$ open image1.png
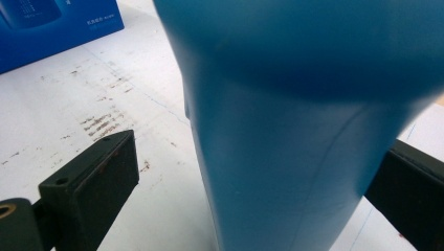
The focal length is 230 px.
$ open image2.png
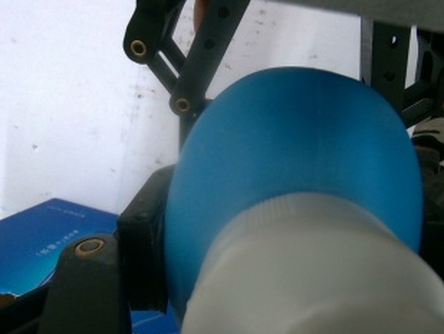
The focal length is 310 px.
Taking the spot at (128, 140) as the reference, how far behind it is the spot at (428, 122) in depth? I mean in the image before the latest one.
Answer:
14.2 cm
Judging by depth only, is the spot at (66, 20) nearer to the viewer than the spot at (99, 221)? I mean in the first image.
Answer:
No
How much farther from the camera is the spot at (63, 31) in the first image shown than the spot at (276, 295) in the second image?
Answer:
30.3 cm
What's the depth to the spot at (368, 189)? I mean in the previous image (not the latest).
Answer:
8.1 cm
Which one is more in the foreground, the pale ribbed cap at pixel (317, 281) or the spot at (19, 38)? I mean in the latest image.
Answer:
The pale ribbed cap at pixel (317, 281)
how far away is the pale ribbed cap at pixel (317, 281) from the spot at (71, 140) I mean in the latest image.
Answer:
38.9 cm
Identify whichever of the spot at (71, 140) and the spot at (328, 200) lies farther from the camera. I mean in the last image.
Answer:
The spot at (71, 140)
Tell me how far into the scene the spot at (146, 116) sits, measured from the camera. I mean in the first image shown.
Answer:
24.7 cm
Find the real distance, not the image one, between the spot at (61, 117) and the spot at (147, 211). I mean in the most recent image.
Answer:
33.8 cm
